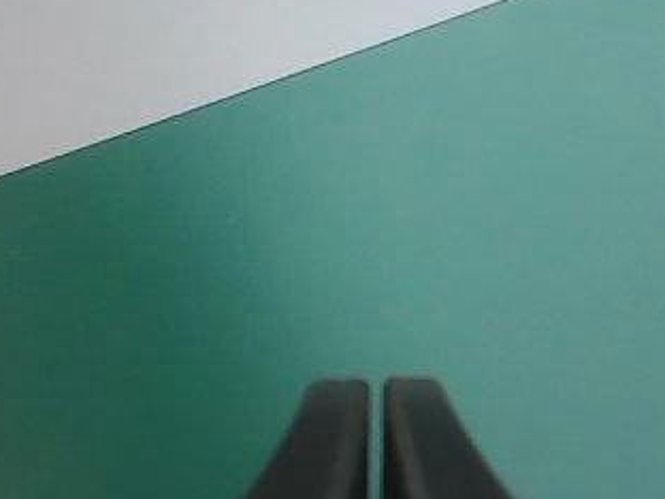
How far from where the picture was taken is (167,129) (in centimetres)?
70.7

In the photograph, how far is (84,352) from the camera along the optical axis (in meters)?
0.60

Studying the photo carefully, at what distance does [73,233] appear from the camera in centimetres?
66.0

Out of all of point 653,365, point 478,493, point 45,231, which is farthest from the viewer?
point 45,231

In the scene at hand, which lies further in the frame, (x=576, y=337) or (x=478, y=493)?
(x=576, y=337)

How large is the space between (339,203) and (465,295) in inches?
4.17

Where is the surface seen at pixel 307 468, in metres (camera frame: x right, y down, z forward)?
(-0.002, 0.019, 0.096)

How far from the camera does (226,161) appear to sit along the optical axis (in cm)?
67.4

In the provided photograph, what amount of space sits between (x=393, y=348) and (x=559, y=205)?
0.13 metres

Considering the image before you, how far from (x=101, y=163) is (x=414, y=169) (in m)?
0.21

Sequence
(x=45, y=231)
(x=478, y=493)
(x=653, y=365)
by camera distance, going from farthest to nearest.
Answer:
1. (x=45, y=231)
2. (x=653, y=365)
3. (x=478, y=493)

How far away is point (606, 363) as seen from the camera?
51.7cm

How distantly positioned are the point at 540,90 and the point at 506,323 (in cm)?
17.9

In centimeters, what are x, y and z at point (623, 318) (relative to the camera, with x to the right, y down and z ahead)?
(14.7, 3.5, 53.2)

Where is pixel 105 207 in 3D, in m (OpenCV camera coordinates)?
(-0.142, -0.027, 0.669)

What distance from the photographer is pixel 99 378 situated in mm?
582

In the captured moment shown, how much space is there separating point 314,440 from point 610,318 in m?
0.46

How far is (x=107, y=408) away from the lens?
0.57 meters

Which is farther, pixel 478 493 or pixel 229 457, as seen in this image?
pixel 229 457

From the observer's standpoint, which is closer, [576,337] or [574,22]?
[576,337]

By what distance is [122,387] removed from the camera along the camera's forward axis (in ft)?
1.89

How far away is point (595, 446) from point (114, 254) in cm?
30.6

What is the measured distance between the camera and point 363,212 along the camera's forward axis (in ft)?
2.03
